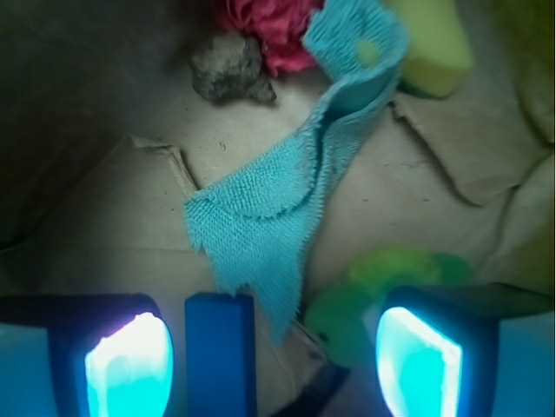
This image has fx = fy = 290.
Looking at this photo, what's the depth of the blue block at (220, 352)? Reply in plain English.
Maybe 15.5 centimetres.

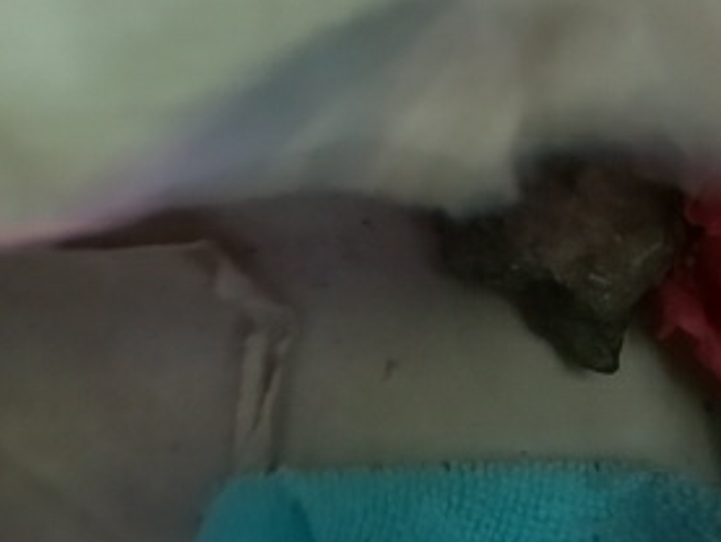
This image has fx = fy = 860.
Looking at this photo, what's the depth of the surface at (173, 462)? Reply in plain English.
Maybe 18.3 centimetres.

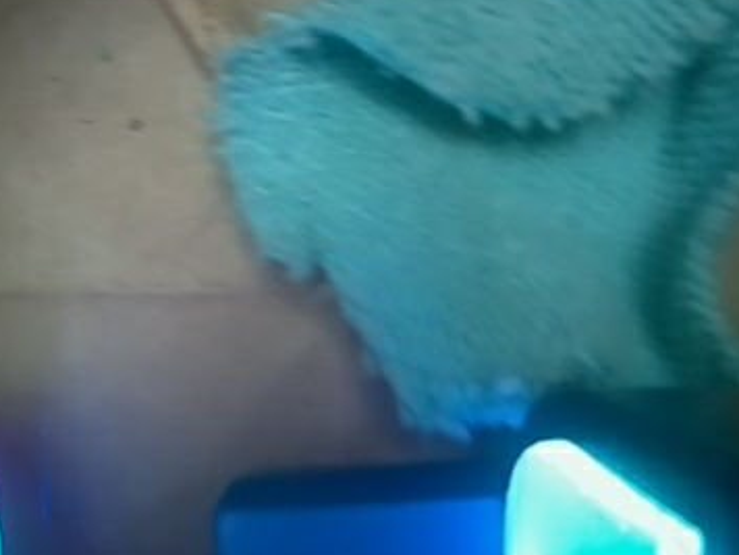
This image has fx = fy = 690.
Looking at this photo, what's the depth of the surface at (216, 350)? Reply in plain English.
Maybe 10.5 centimetres.

